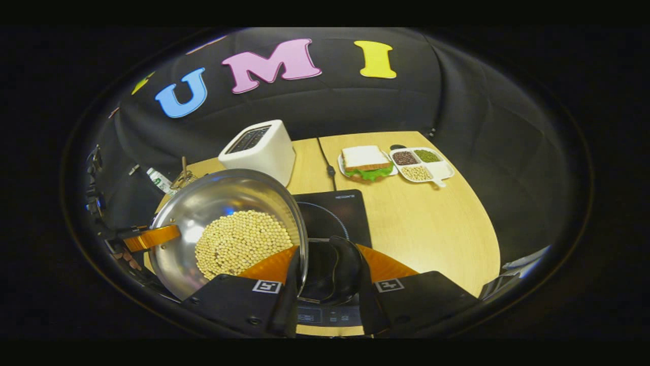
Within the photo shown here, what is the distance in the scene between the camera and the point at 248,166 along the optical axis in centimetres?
27.7

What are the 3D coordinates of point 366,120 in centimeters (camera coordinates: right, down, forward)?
(17.7, -36.1, 56.6)

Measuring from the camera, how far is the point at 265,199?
19.9 cm

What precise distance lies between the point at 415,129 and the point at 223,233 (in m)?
0.86

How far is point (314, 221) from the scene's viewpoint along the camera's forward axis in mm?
241

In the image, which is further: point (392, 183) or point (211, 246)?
point (392, 183)

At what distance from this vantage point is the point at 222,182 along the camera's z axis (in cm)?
19.3

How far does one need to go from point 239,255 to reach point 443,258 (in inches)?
13.75

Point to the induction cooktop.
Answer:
[339,213]

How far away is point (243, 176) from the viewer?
18.5cm

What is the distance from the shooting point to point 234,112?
0.47 metres

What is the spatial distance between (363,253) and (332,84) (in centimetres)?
60.0

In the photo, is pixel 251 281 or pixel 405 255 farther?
pixel 405 255

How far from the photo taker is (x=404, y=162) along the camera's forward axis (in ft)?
1.23

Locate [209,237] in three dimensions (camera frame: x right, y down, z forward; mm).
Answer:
(-185, 77, 180)

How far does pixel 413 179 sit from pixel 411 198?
6.1cm

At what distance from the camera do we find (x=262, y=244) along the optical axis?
0.579 ft
